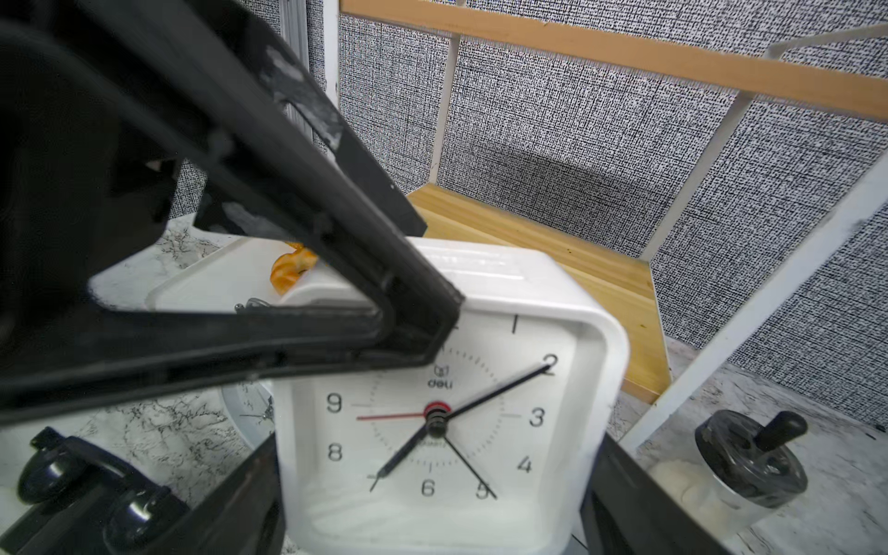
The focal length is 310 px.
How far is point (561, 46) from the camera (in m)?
0.157
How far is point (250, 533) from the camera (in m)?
0.074
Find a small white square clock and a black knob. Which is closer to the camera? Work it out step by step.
Small white square clock: pixel (473, 472), depth ≈ 8.5 cm
Black knob: pixel (787, 426), depth ≈ 23.4 cm
Depths: 8.5 < 23.4
Closer to the camera: small white square clock
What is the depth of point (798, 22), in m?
0.366
